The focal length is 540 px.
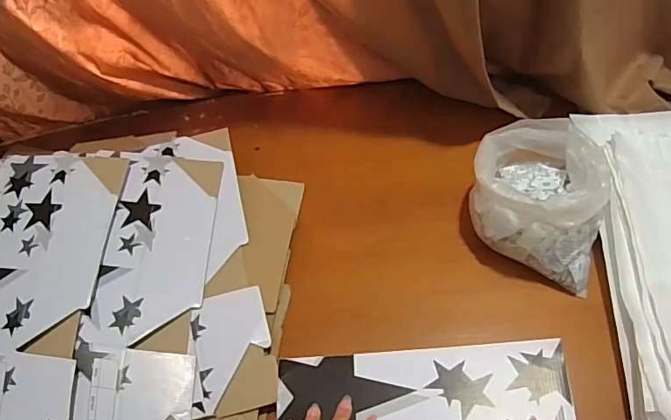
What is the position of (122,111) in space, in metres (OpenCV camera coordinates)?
(-0.399, -0.196, 0.944)

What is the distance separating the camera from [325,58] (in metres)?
0.764

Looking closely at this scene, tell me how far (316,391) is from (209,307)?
20.5 cm

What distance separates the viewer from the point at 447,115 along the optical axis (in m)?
0.806

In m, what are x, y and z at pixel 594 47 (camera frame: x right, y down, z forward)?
(0.332, -0.231, 0.637)

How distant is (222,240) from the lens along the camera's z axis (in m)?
0.673

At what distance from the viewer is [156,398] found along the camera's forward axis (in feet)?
1.800

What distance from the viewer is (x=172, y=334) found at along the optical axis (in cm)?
59.8

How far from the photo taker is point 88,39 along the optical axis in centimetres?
69.9

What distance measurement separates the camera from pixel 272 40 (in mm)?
711

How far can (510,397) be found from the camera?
44.7 cm

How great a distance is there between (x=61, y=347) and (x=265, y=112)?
47.5 centimetres

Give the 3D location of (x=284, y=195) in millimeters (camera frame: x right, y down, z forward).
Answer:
(-68, -20, 727)

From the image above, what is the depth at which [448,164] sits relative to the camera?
0.739m
